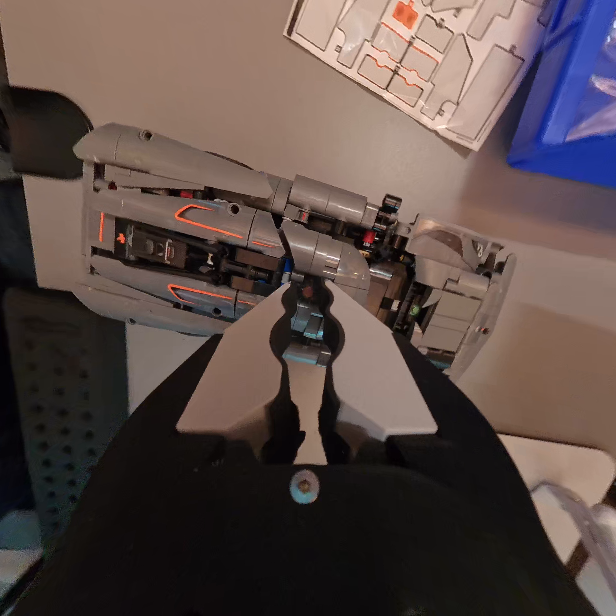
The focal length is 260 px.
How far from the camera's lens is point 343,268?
152 mm

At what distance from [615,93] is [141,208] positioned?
306mm

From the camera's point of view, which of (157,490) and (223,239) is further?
(223,239)

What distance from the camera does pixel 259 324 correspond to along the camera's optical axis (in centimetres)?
9.8

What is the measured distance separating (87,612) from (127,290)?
16.0cm

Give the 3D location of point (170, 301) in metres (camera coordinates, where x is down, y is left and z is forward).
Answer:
(-0.004, 0.089, 0.167)

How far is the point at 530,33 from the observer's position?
0.564 feet

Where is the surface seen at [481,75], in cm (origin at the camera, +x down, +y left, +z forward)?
(-16.2, -12.1, 18.0)

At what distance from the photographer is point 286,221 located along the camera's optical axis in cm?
14.8

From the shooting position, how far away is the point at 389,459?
0.201 ft

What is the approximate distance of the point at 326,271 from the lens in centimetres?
15.1

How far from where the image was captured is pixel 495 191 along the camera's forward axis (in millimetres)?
200

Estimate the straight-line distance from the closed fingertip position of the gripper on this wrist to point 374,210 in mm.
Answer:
62

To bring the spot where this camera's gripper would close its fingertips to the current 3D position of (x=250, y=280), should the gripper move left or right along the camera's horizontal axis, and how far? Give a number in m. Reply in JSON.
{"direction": "left", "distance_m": 0.035}

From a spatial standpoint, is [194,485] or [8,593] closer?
[194,485]

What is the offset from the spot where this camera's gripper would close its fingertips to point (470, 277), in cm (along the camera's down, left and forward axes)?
(-0.6, -10.8, 1.9)

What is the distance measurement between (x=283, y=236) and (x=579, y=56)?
182 millimetres

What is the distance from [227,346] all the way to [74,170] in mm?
234

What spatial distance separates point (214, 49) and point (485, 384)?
35.1cm

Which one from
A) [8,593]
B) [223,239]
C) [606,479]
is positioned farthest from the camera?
[8,593]

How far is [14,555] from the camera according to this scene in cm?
138.4

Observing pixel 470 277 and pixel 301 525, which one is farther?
pixel 470 277

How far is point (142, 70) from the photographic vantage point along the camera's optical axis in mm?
191

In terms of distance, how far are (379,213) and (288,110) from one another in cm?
11.1

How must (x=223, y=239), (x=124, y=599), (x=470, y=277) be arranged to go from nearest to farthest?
(x=124, y=599)
(x=223, y=239)
(x=470, y=277)

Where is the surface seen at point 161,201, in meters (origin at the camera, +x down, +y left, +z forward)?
(-0.058, 0.080, 0.141)

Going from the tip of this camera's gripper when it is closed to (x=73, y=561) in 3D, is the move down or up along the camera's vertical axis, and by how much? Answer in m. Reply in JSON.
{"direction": "down", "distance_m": 0.057}
